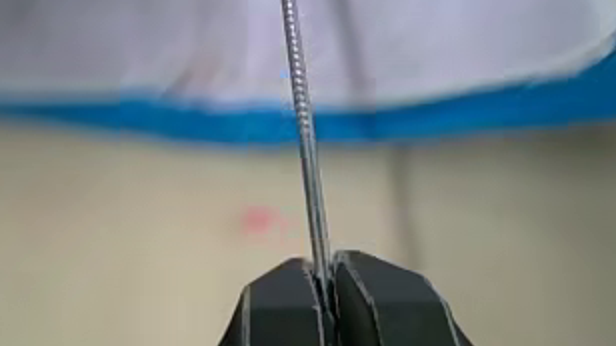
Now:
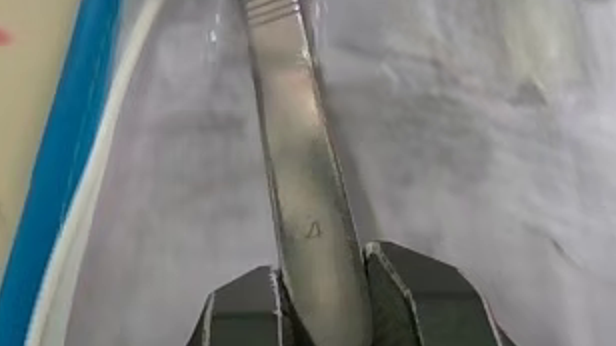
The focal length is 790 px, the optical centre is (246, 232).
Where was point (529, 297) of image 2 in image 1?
out of view
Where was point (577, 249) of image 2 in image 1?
out of view
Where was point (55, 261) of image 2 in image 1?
out of view
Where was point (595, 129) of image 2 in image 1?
out of view
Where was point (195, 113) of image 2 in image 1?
out of view
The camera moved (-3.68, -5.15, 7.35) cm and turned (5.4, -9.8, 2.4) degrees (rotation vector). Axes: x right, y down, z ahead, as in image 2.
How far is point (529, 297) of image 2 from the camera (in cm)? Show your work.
Match in image 1: out of view, so can't triangulate
Estimated depth ≈ 11.1 cm
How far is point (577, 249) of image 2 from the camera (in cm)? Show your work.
Match in image 1: out of view, so can't triangulate
Estimated depth ≈ 11.5 cm
